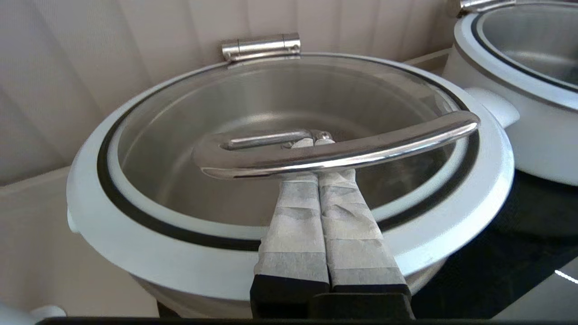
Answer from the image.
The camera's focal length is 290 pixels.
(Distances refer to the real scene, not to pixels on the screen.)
Point [128, 80] and point [56, 79] sit about 3in from each other.
In this image, the depth of point [285, 44] is roughly 17in.
A straight line from point [495, 84] to point [285, 44] would be 11in long.
A straight line from point [277, 50] to point [487, 82] would be 11in long.
From the lens, point [106, 294] is about 12in away.
The photo places point [128, 80] at a depth of 16in.
The scene depth at point [277, 50] is 17in.
